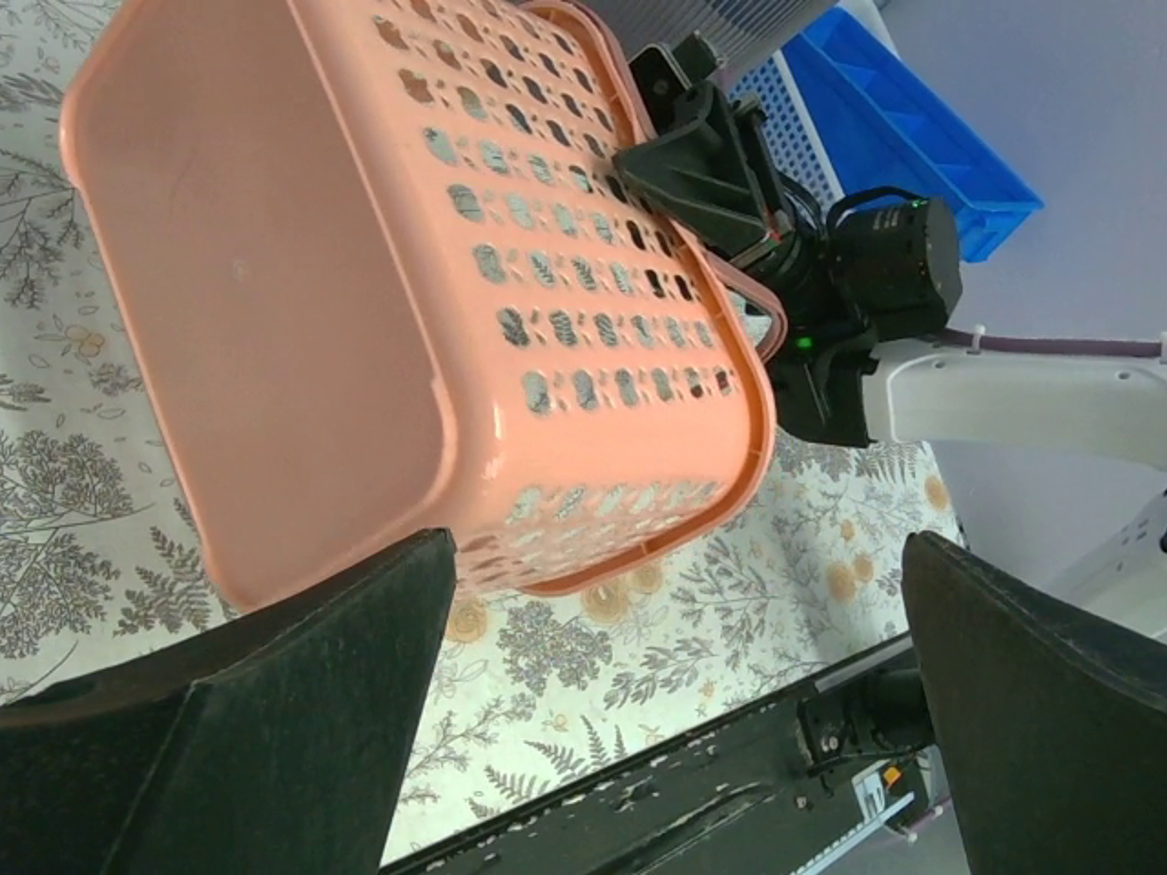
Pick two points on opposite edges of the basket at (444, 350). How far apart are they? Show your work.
Physical size ≈ 19.5 cm
Edge pixels: (143, 369), (630, 198)
Apparent size = √((630 − 143)² + (369 − 198)²) = 516 px
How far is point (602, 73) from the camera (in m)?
0.36
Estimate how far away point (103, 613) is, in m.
0.37
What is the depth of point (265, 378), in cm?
25.8
